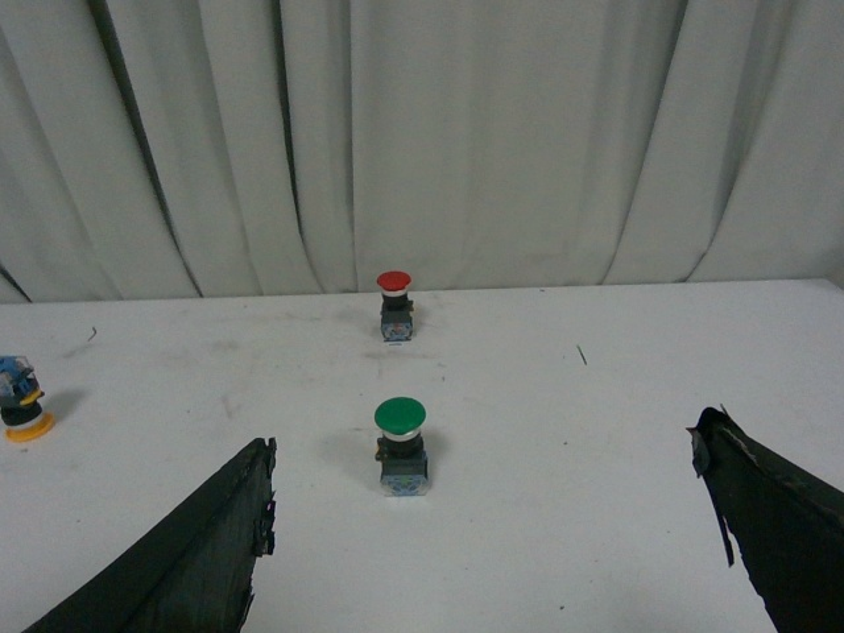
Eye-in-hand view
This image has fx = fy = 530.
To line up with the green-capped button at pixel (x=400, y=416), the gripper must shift left.
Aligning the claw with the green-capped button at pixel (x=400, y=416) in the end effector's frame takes 2.5 centimeters left and 18.3 centimeters down.
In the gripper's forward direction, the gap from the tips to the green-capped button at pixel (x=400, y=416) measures 22.4 centimeters.
